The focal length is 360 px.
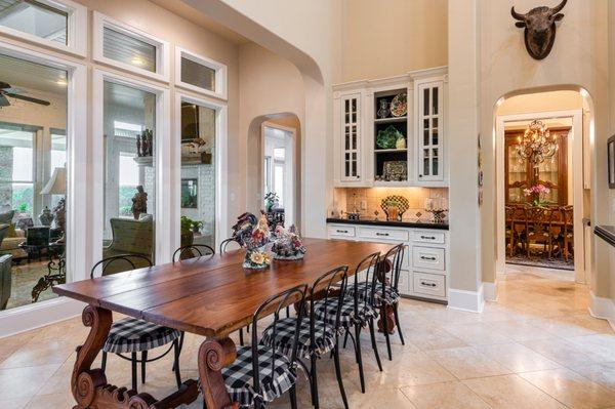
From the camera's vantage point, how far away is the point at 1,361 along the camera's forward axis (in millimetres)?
2826

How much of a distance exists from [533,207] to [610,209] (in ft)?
11.8

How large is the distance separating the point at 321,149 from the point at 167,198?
2.14 m

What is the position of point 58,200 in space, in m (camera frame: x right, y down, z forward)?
(-2.64, -0.04, 3.87)

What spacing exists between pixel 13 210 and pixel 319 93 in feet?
12.0

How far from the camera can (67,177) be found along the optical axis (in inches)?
152

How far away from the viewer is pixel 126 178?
15.0 feet

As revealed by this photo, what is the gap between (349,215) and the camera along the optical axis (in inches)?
196

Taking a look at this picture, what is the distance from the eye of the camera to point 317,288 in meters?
2.04

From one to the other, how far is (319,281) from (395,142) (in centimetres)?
321

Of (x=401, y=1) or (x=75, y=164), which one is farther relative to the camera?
(x=401, y=1)

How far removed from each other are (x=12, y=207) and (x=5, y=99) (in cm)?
104

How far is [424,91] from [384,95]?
0.61m

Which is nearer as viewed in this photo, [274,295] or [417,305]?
[274,295]

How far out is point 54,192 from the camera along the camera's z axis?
3.82 m

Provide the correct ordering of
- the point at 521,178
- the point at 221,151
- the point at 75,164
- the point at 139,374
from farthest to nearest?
the point at 521,178, the point at 221,151, the point at 75,164, the point at 139,374

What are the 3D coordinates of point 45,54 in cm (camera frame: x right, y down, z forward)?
(-256, -146, 356)

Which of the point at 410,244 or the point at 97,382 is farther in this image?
the point at 410,244

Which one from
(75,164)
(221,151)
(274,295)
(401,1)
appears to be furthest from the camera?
(221,151)

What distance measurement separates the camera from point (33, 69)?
3.62 meters

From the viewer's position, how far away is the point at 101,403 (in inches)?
72.7

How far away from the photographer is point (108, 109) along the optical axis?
14.0ft

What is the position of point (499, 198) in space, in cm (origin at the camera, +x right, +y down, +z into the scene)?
(304, -10, 577)
